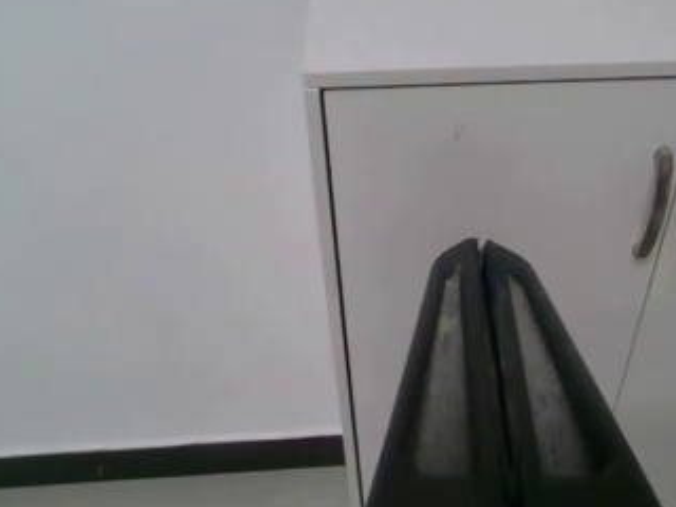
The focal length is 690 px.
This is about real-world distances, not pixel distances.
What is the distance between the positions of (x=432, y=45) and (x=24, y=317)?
24.44 inches

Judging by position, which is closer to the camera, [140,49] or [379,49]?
[379,49]

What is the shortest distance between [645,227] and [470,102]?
0.493 ft

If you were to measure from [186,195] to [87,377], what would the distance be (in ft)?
0.998

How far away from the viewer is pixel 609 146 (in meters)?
0.394

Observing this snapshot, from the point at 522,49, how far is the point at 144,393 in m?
0.688

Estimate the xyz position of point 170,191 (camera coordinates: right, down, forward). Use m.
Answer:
(-0.164, -0.061, 0.717)

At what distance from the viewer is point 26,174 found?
0.707m

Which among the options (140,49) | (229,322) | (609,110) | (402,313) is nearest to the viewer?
(609,110)

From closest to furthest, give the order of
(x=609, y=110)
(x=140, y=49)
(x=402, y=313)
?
(x=609, y=110) < (x=402, y=313) < (x=140, y=49)

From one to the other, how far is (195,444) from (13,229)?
373mm

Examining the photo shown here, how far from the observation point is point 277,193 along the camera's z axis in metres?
0.719

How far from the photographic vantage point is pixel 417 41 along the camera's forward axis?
390 millimetres

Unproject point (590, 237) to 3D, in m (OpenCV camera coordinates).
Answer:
(0.163, -0.011, 0.434)

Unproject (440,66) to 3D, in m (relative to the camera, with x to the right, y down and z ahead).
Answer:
(0.053, -0.097, 0.361)

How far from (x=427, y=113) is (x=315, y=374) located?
0.563 metres

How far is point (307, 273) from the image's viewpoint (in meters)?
0.777

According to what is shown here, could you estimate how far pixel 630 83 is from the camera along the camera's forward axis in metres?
0.370

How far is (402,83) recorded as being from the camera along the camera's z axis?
0.364 metres

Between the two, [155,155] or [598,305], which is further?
[155,155]

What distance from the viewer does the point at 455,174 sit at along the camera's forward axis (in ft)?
1.311

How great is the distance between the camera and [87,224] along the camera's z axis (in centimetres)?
74.3

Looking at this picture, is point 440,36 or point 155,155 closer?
point 440,36
